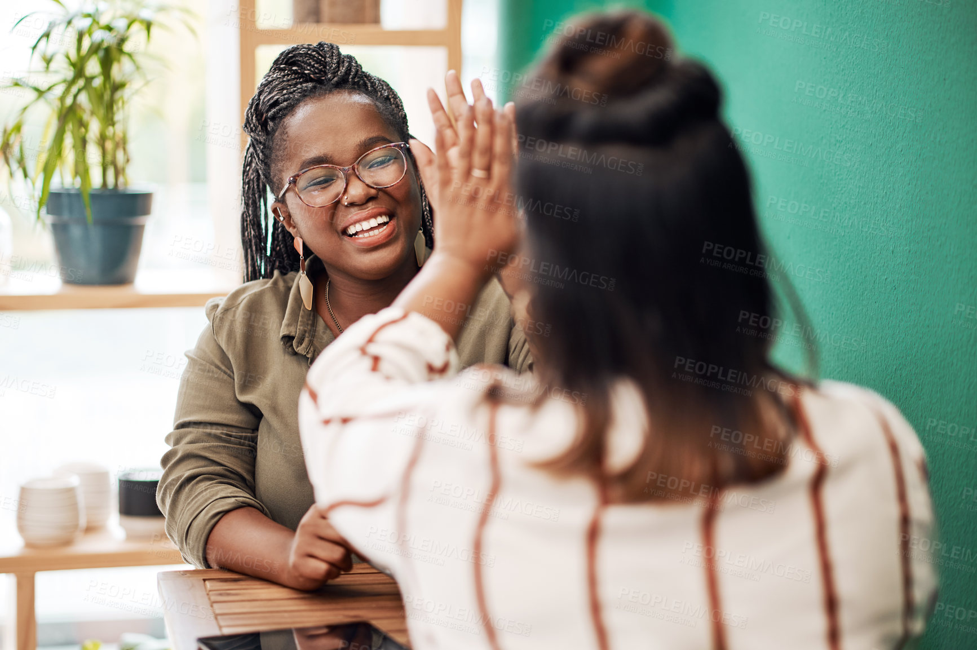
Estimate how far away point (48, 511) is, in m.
3.12
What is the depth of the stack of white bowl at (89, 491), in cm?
319.1
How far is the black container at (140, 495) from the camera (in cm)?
315.3
